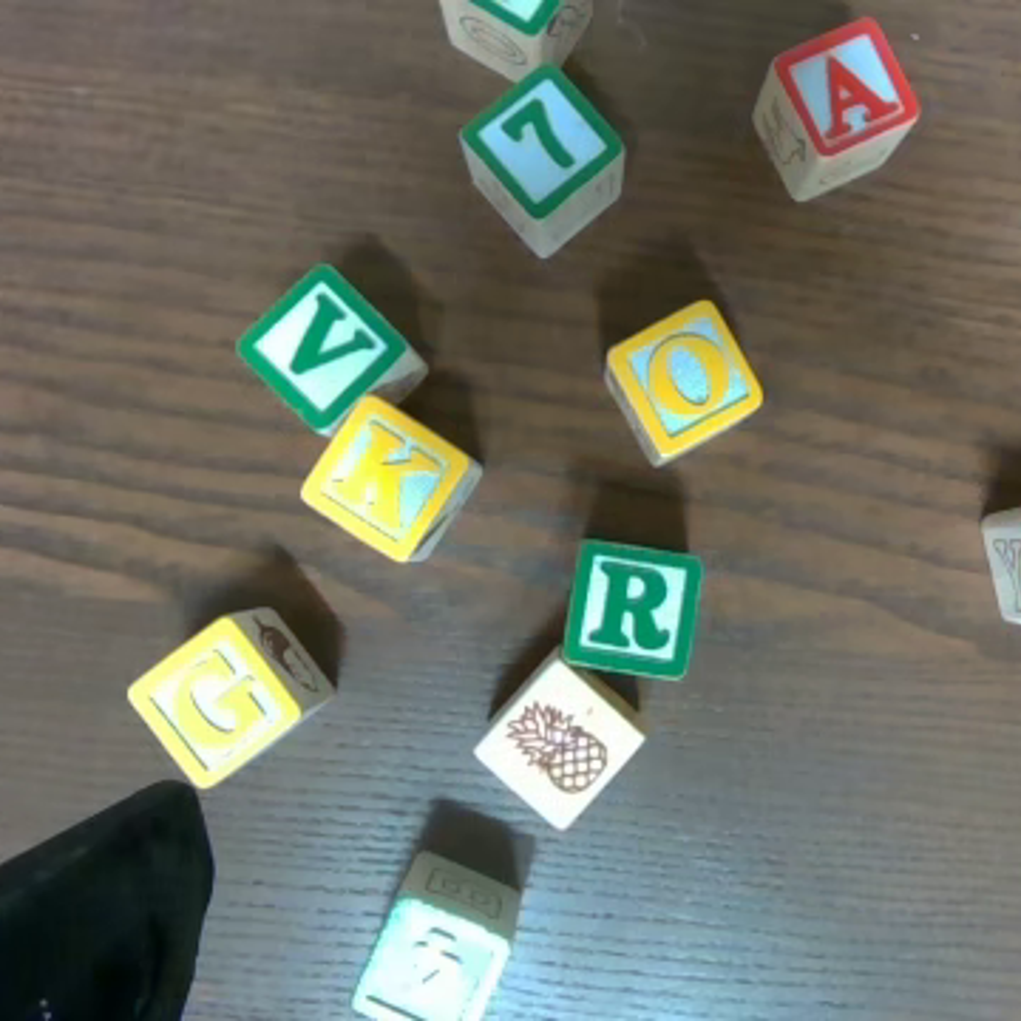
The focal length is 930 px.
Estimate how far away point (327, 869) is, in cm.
24.4
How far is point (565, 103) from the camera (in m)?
0.22
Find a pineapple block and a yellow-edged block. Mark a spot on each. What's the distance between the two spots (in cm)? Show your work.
Pineapple block: at (560, 747), depth: about 21.8 cm
Yellow-edged block: at (684, 387), depth: about 22.4 cm
Difference in the image plane: about 9.1 cm
Depth difference = 22.4 - 21.8 = 0.6 cm
Straight-line distance = sqrt(difference in the image plane^2 + depth difference^2) = sqrt(9.1^2 + 0.6^2) = 9.1 cm
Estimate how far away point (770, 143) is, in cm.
25.2
